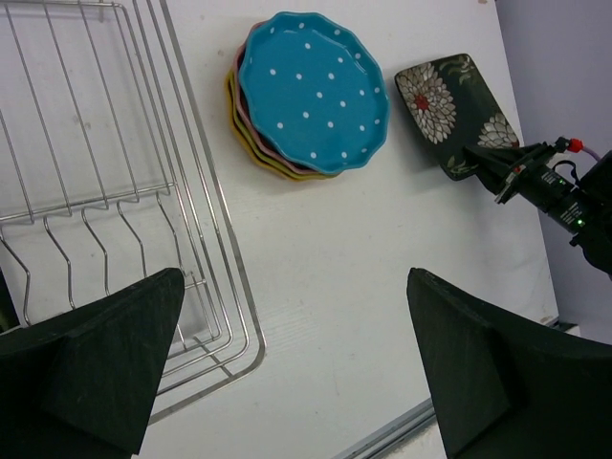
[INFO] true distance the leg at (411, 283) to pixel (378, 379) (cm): not in the image
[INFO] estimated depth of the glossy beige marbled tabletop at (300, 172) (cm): not in frame
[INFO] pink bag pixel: no pink bag visible
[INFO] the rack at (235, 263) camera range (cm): 44.0
